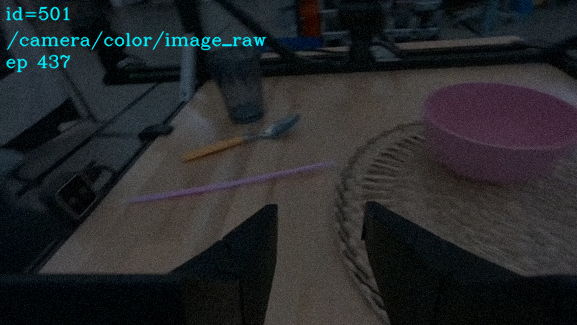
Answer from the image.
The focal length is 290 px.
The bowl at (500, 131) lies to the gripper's right.
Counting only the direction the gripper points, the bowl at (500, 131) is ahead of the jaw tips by 0.266 m.
